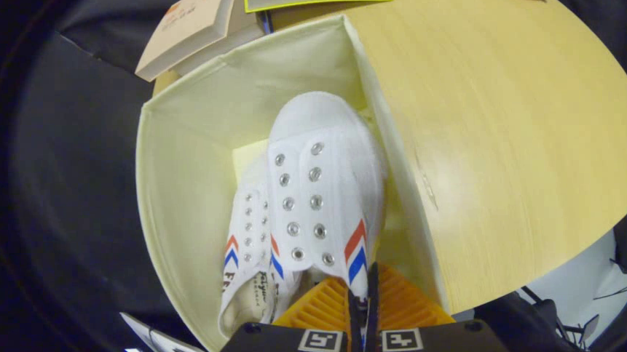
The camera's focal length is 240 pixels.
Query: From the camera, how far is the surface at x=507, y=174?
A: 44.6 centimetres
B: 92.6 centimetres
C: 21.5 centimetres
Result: C: 21.5 centimetres
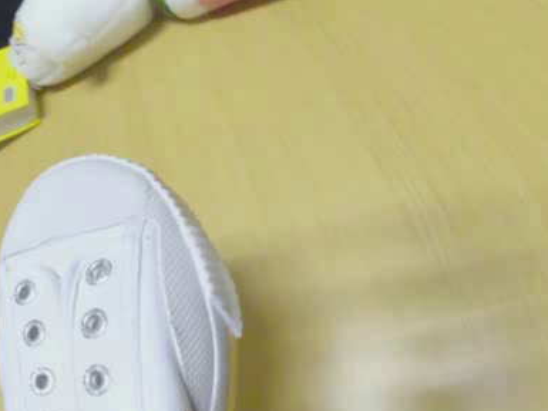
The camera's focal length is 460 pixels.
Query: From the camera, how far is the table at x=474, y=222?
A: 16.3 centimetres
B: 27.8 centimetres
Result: B: 27.8 centimetres
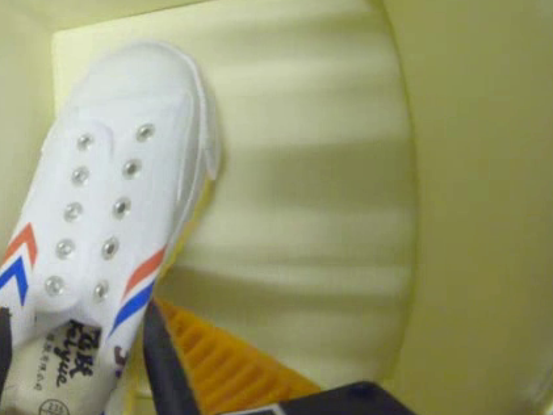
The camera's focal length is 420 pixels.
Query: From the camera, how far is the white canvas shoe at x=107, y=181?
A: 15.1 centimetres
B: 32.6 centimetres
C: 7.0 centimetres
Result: A: 15.1 centimetres
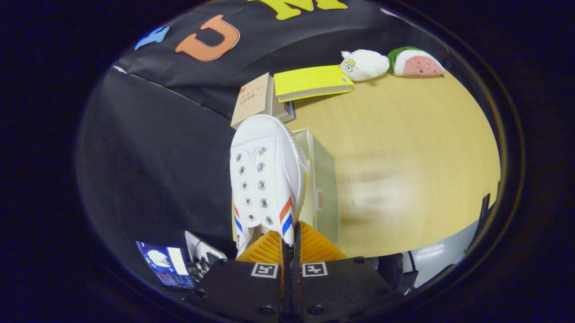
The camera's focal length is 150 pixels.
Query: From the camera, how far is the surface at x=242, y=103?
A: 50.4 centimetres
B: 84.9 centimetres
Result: A: 50.4 centimetres
